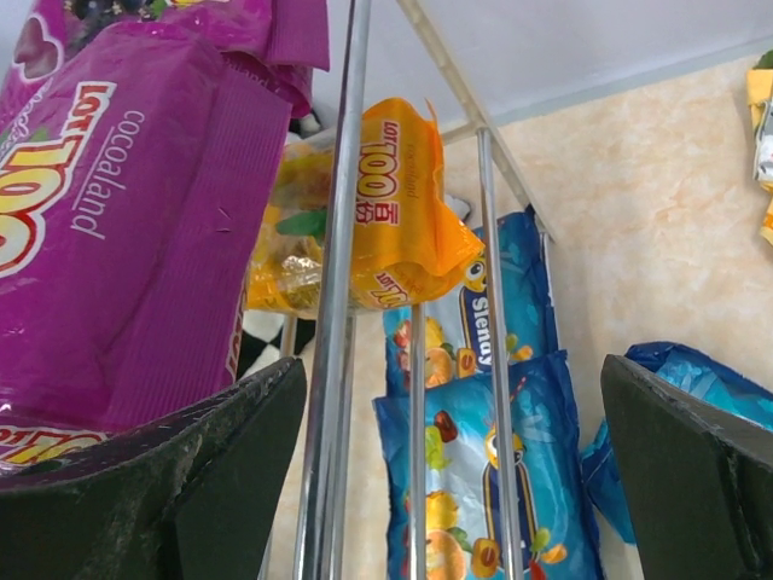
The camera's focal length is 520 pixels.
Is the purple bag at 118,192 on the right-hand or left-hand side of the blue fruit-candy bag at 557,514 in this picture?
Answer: left
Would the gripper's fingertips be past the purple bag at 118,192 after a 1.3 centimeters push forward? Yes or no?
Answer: no
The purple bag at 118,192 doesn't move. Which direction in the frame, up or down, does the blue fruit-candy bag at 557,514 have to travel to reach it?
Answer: up
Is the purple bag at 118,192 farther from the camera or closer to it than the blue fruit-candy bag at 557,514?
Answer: closer
